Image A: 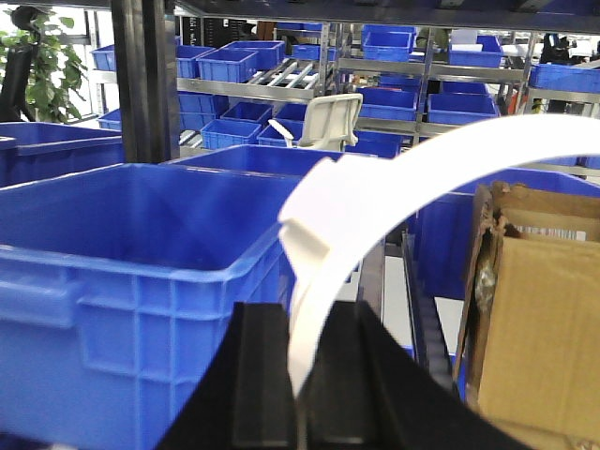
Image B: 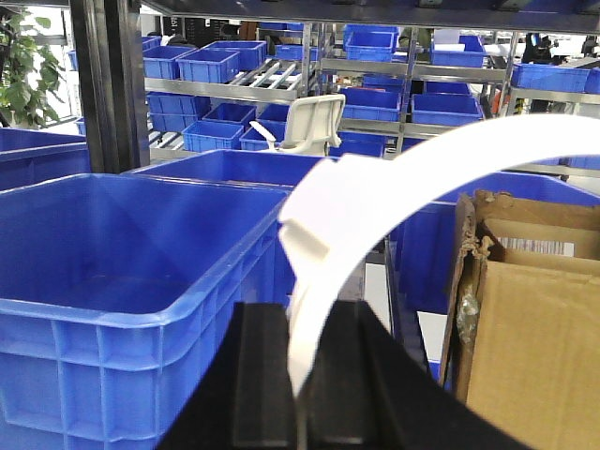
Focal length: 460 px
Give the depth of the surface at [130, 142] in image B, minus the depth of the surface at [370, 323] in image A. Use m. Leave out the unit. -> 0.731
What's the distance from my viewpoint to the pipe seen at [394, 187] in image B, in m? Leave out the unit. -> 0.094
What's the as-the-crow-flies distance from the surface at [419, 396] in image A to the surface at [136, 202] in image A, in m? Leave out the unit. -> 0.714
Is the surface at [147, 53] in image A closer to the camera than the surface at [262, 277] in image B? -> No.
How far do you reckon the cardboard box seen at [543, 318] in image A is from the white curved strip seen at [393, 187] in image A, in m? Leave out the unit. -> 0.335
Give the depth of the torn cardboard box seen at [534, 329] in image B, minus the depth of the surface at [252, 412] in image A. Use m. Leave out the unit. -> 0.250
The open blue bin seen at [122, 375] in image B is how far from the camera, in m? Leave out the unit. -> 0.263
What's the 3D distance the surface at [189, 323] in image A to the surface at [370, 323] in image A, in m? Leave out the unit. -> 0.228
